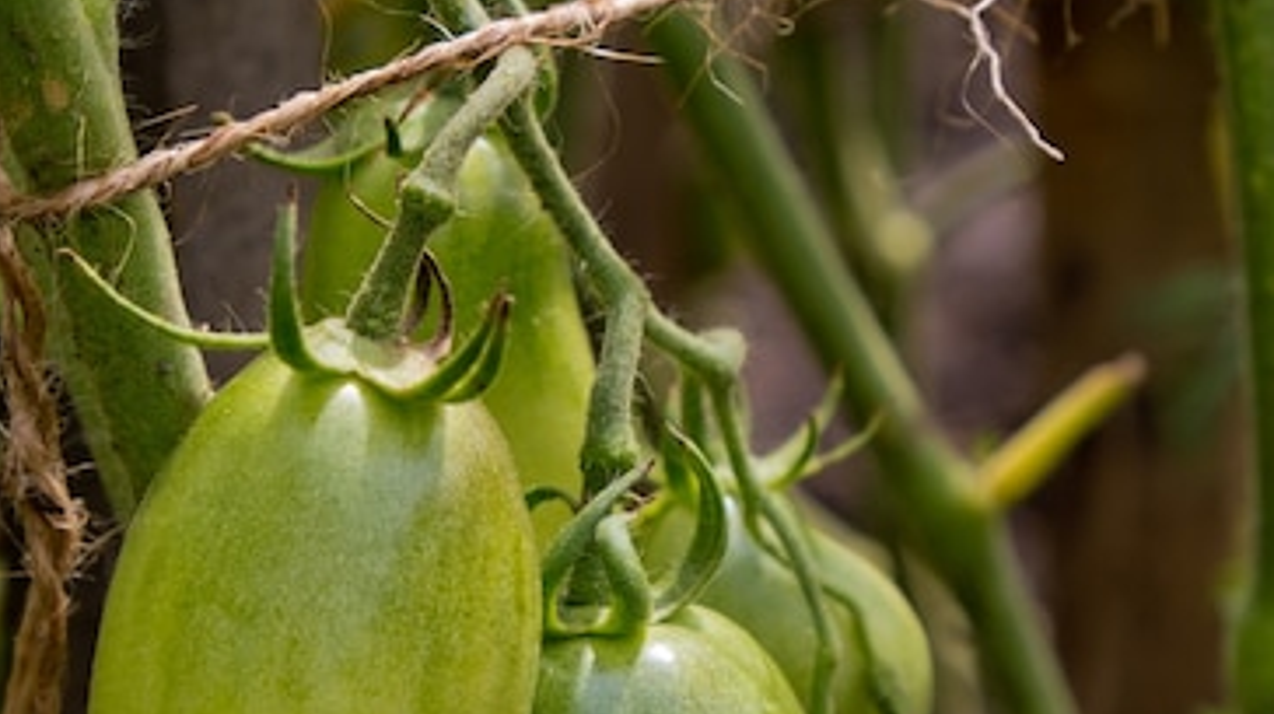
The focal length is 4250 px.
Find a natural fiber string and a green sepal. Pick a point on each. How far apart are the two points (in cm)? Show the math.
Natural fiber string: at (36, 519), depth ~ 43.2 cm
Green sepal: at (705, 523), depth ~ 44.1 cm
Offset across the image ~ 6.8 cm
Depth offset = 44.1 - 43.2 = 0.9 cm
Straight-line distance = sqrt(offset across the image**2 + depth offset**2) = sqrt(6.8**2 + 0.9**2) = 6.9 cm
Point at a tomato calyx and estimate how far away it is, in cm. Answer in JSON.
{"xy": [383, 351], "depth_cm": 41.5}
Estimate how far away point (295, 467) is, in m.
0.405
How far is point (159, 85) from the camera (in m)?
0.554
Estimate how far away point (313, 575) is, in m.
0.403
